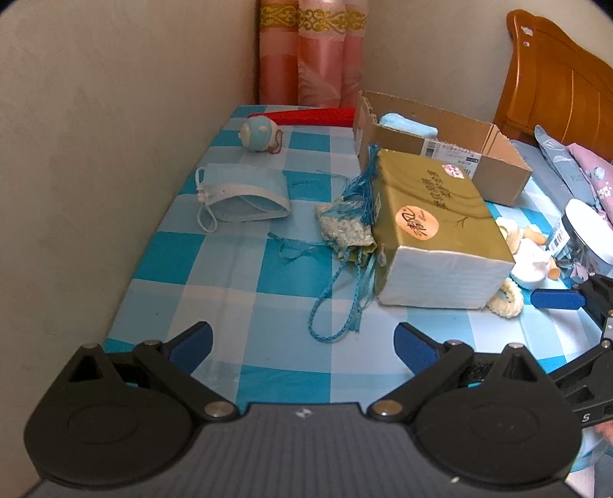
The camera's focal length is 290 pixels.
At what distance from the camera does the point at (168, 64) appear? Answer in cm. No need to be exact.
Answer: 21 cm
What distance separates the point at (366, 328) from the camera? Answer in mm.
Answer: 189 mm
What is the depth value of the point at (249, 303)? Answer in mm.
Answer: 200 mm
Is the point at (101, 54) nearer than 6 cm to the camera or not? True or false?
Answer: false
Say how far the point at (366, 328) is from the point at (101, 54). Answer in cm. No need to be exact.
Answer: 26 cm
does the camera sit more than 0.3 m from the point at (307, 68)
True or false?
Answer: true
